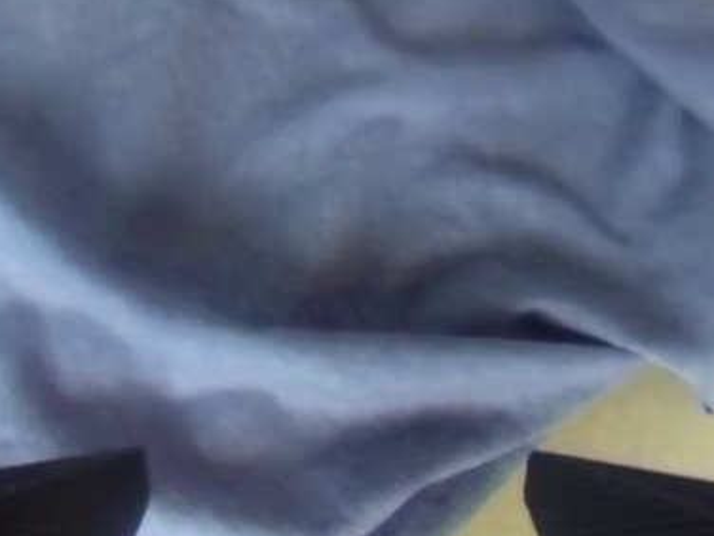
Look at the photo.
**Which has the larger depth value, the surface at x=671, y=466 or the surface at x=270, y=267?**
When the surface at x=671, y=466 and the surface at x=270, y=267 are compared by camera distance, the farther is the surface at x=671, y=466.

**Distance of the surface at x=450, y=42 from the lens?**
The surface at x=450, y=42 lies at roughly 22 cm from the camera.

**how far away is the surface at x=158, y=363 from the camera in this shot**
From the viewpoint of this photo, the surface at x=158, y=363 is 17 cm away.

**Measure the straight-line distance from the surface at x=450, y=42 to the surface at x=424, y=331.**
Measured point to point, the surface at x=450, y=42 and the surface at x=424, y=331 are 10 cm apart.

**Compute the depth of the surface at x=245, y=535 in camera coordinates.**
The z-distance from the camera to the surface at x=245, y=535 is 17 cm.

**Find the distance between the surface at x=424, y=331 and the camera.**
The estimated depth of the surface at x=424, y=331 from the camera is 19 cm.

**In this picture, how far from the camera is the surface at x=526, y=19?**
Along the camera's viewing axis, the surface at x=526, y=19 is 23 cm out.

